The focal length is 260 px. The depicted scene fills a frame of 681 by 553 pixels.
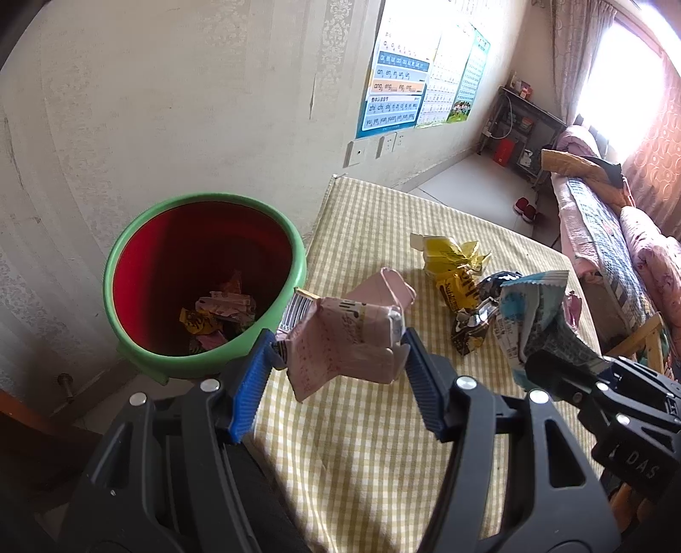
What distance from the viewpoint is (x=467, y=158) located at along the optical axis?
1.89m

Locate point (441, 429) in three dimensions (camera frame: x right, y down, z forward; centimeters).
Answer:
(3.0, 4.7, 6.1)

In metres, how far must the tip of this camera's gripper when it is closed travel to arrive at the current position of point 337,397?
0.11

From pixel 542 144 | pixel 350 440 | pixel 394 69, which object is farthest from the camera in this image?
pixel 542 144

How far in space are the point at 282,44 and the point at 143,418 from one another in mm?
552

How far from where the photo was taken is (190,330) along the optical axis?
1.166ft

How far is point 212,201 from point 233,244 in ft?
0.26

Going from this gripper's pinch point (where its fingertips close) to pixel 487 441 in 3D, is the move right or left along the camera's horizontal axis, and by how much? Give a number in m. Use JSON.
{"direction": "right", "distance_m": 0.039}

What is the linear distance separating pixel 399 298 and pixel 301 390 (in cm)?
6.3

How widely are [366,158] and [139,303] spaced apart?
0.79m

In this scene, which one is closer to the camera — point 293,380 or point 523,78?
point 293,380

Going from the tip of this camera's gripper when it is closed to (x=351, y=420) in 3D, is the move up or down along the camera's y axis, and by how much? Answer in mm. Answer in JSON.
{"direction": "down", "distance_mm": 97}

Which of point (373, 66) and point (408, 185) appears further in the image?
point (408, 185)

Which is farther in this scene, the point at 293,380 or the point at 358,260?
the point at 358,260

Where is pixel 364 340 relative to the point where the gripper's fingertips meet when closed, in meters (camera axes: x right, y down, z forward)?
(0.011, -0.004, -0.024)

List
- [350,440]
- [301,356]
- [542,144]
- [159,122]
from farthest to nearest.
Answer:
[542,144] > [159,122] > [350,440] > [301,356]

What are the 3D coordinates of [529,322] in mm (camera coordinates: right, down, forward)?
(105, 30, 114)

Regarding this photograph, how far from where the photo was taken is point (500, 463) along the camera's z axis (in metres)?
0.17

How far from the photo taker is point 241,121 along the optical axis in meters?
0.42

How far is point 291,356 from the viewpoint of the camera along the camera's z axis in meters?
0.10

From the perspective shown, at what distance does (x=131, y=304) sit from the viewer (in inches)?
9.93

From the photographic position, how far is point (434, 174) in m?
1.49

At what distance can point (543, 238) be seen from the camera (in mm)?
1017

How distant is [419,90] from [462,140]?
1023 mm

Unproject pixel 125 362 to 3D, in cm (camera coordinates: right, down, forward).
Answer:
(-56.7, 25.3, 48.8)

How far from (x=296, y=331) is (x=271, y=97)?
497 mm

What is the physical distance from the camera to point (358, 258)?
0.33 meters
